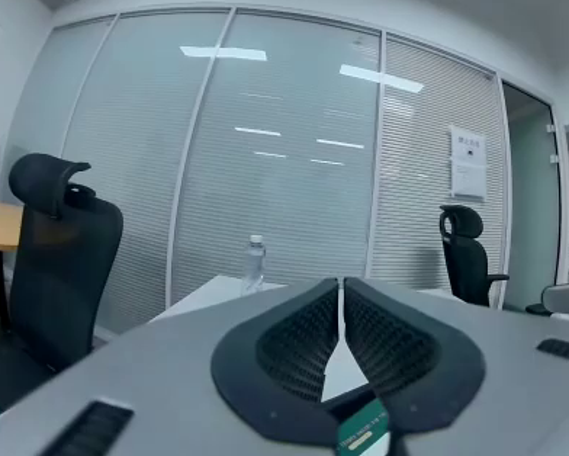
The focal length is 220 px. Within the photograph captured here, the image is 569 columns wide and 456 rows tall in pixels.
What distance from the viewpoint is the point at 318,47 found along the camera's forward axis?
1.068 meters

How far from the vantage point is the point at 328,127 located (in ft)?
3.645

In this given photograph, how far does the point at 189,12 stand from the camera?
3.614ft

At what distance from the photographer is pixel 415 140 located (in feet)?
3.540

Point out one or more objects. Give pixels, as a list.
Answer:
- green pack (366, 446)

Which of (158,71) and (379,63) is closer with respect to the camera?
(379,63)

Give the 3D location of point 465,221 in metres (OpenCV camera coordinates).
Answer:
(0.805, 0.010, 0.785)

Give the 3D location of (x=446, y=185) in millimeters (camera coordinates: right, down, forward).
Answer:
(990, -227, 1092)

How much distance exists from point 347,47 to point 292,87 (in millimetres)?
494

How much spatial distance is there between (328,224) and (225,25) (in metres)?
1.464

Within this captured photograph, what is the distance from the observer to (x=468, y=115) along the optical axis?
3.370ft

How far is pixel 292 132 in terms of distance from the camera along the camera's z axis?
1.129 meters

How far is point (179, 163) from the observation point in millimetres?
1187

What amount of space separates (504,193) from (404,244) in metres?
0.918

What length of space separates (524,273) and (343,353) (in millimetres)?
2262

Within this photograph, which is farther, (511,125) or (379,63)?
(511,125)

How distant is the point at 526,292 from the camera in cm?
133.8
